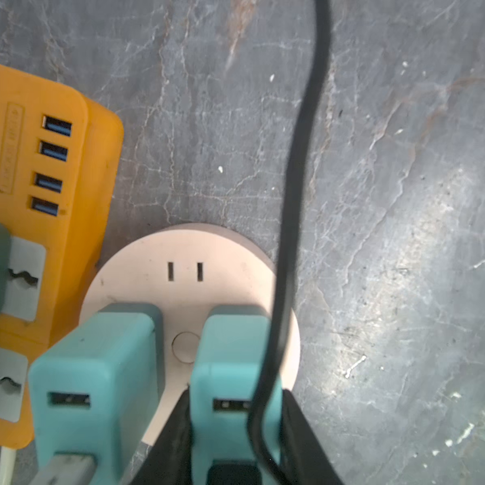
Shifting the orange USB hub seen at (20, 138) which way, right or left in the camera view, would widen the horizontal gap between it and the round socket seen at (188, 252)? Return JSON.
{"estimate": "left"}
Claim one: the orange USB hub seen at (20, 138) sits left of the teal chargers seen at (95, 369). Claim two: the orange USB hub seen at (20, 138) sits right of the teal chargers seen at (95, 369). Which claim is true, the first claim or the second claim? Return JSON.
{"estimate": "the first claim"}
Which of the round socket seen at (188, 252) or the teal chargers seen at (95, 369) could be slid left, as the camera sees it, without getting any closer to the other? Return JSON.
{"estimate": "the teal chargers"}
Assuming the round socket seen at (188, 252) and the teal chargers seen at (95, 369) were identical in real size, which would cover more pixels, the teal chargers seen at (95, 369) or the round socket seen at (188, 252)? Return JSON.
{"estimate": "the teal chargers"}
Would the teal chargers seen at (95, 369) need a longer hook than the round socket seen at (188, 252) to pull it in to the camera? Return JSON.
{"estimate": "no"}
